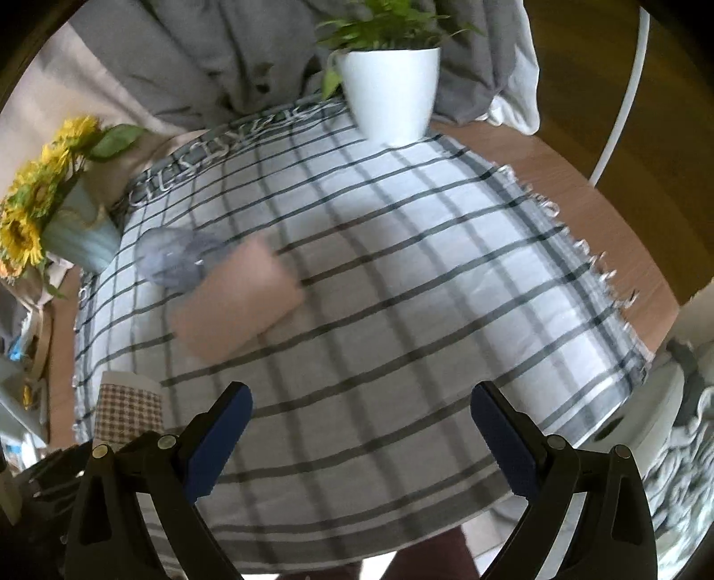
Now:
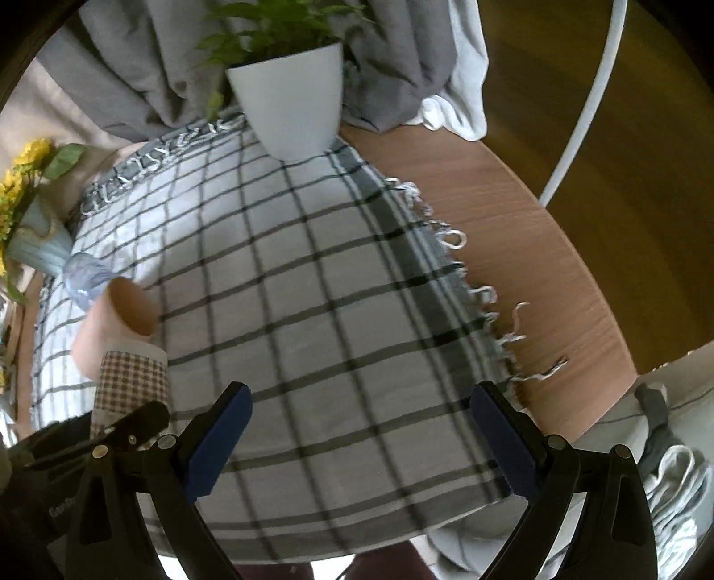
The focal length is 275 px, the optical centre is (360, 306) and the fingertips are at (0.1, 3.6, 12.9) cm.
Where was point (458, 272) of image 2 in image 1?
[564, 231]
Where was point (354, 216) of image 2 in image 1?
[476, 190]
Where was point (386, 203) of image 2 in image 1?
[497, 181]
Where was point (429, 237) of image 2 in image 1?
[535, 207]
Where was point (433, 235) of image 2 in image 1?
[538, 206]
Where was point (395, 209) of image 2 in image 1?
[505, 185]
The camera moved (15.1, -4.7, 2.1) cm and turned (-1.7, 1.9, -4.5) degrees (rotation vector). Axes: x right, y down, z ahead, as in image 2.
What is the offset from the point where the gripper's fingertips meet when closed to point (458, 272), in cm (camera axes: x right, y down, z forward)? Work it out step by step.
Match in image 1: (564, 231)
Lens distortion: too large to triangulate
Depth by eye ≈ 23.6 cm
Right of the camera ≈ 8.9 cm
Down from the camera ≈ -3.1 cm
From the fingertips = (right, down, depth) − fingertips = (8.9, -3.1, 23.6) − (0.1, 3.6, 12.9) = (8.8, -6.7, 10.7) cm
Between the fingers? no
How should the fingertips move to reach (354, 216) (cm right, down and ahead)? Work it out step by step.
Match in image 1: (476, 190)
Lens distortion: too large to triangulate
Depth by eye ≈ 27.4 cm
Right of the camera ≈ -0.7 cm
Down from the camera ≈ -9.3 cm
From the fingertips = (right, down, depth) − fingertips = (-0.7, -9.3, 27.4) − (0.1, 3.6, 12.9) = (-0.8, -12.9, 14.5) cm
Between the fingers? no
